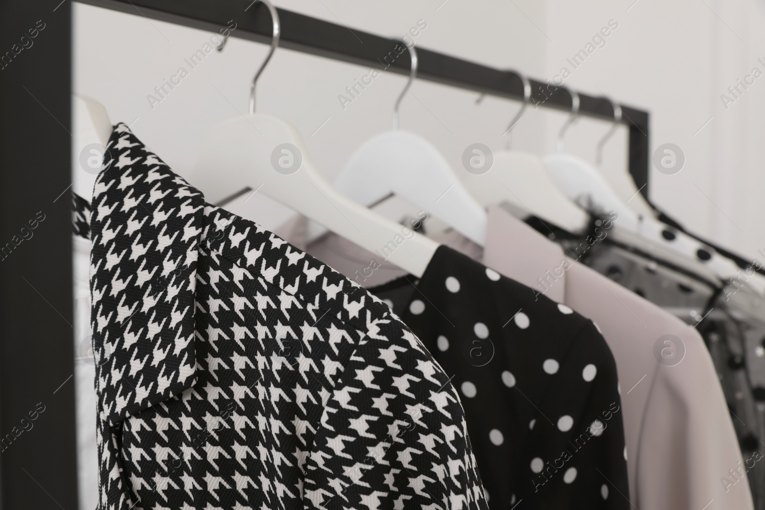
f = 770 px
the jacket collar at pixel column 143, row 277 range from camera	43.7cm.
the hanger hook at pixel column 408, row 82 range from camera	62.8cm.
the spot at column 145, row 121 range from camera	77.0cm.
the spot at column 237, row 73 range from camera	83.0cm.
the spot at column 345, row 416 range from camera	41.2cm.
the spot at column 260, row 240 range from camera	43.8cm.
